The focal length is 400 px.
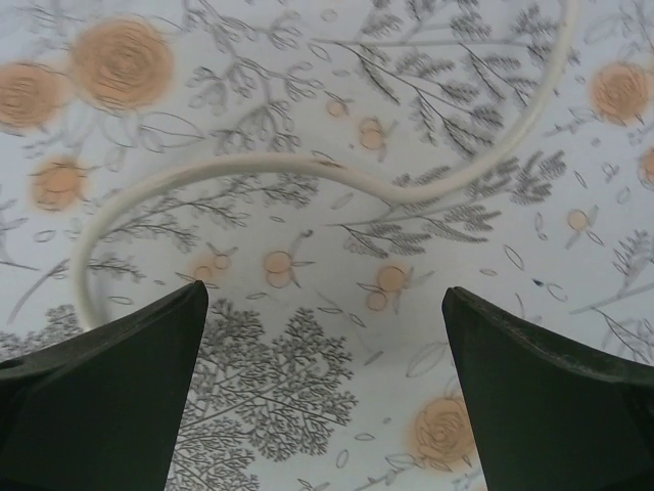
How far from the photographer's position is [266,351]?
162 millimetres

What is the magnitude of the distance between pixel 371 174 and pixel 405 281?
0.05 m

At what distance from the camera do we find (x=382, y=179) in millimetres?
172

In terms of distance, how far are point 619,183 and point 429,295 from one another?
0.342ft

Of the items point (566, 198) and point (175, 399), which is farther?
point (566, 198)

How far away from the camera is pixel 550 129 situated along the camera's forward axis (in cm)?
18.2

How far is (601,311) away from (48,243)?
235 millimetres

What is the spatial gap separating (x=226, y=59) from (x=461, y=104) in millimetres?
104

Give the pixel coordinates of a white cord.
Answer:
[255, 166]

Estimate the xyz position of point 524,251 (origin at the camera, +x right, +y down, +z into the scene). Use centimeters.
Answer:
(8.6, 0.3, 17.6)

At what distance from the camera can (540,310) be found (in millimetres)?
175

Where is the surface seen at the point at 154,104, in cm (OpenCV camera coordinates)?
(-7.2, -5.7, 16.5)

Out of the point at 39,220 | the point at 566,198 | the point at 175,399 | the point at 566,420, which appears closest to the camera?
the point at 566,420

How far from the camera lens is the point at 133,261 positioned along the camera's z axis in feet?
0.52

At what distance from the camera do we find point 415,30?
0.18 metres

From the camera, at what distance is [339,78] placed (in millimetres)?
173

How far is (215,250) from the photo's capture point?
16.3 cm

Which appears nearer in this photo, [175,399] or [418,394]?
[175,399]
